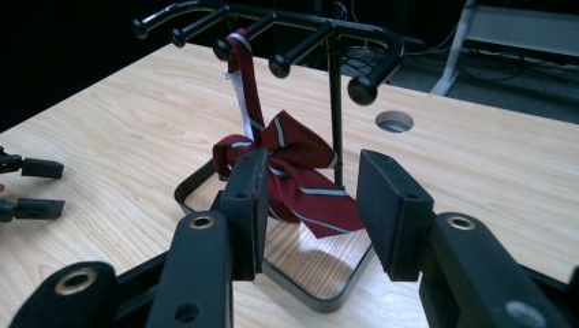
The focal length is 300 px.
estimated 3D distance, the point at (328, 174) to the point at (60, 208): 31 cm
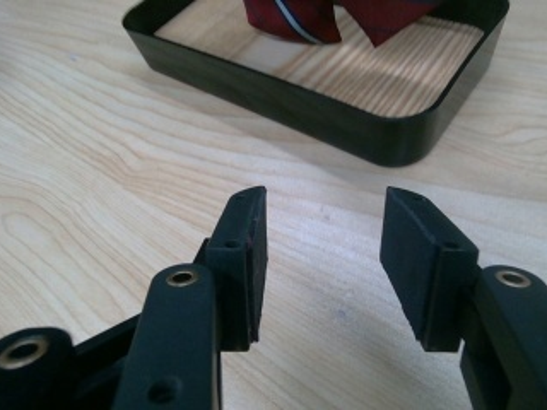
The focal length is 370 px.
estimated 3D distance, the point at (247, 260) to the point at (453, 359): 8 cm
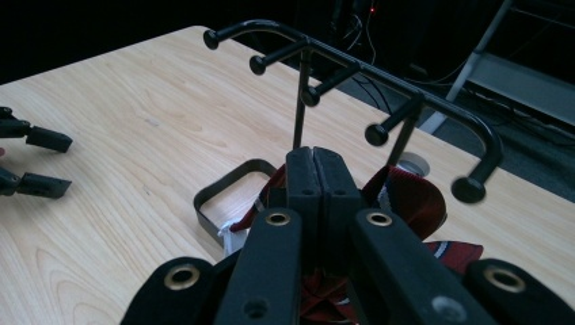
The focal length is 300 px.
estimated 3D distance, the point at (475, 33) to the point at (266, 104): 163 cm
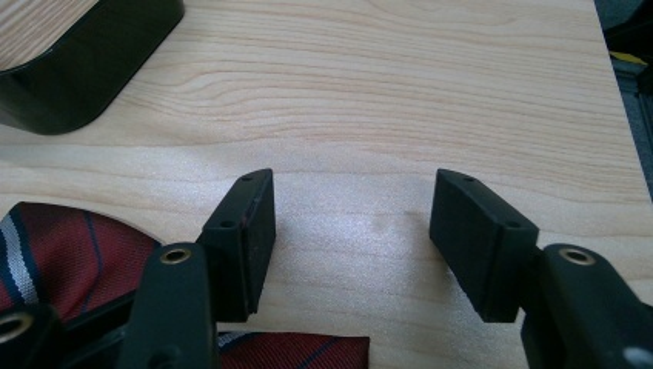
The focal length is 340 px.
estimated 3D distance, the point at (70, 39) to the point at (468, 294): 14 cm
